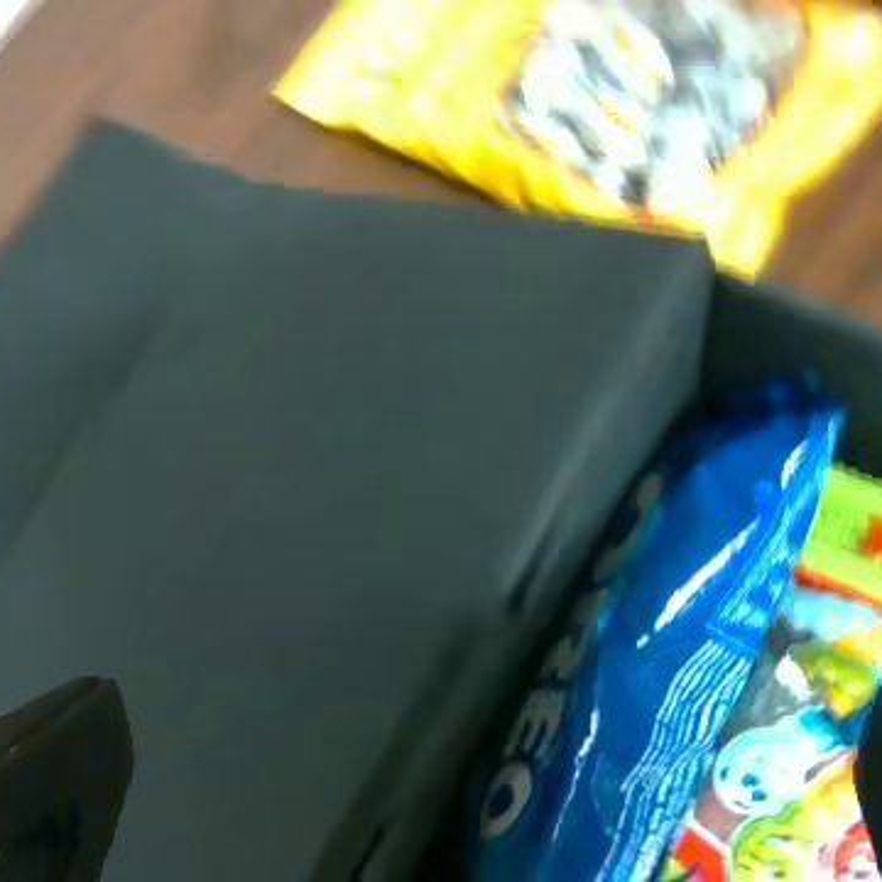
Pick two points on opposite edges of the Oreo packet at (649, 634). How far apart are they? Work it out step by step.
Actual span: about 4.1 cm
Edges: (577, 601), (748, 681)
Apparent span = sqrt((748 - 577)^2 + (681 - 601)^2) = 189 px
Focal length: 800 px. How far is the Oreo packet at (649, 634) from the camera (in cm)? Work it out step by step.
Distance from the camera = focal length * actual span / apparent span = 800 * 4.1 / 189 = 17.4 cm
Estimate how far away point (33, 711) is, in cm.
8.1
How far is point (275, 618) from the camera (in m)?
0.17
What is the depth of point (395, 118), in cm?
24.7
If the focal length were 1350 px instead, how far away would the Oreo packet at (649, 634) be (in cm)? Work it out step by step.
Distance from the camera = focal length * actual span / apparent span = 1350 * 4.1 / 189 = 29.3 cm
